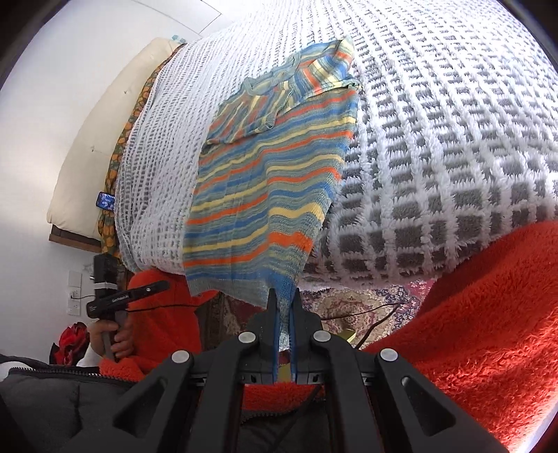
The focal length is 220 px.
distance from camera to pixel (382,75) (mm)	218
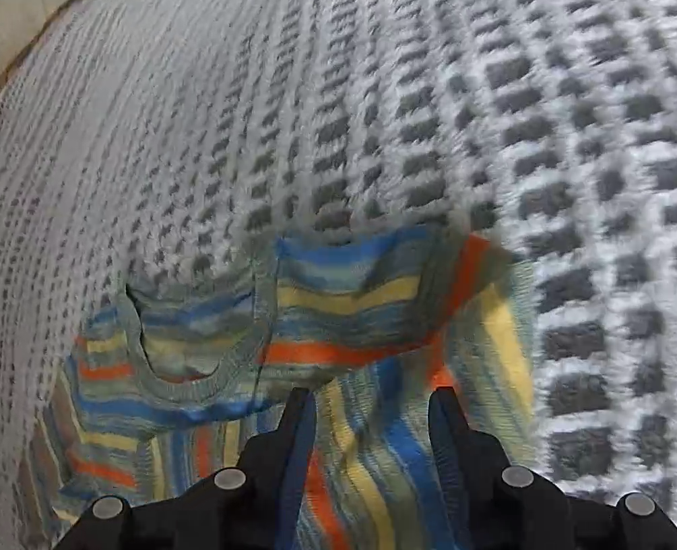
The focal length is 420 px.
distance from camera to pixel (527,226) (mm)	156
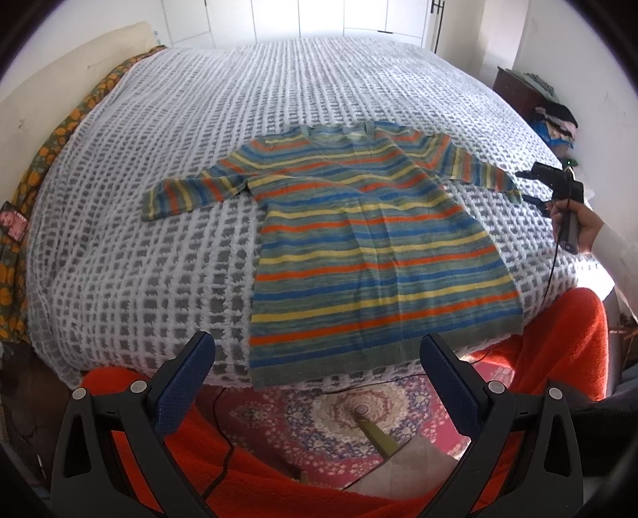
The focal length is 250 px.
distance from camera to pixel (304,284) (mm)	312
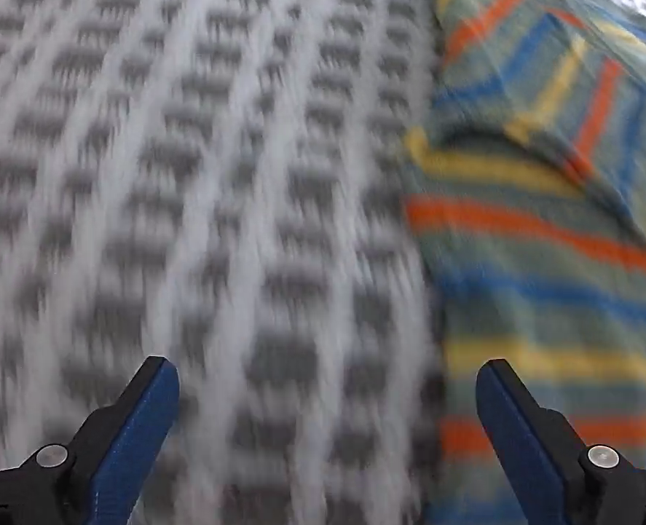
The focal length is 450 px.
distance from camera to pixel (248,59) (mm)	174
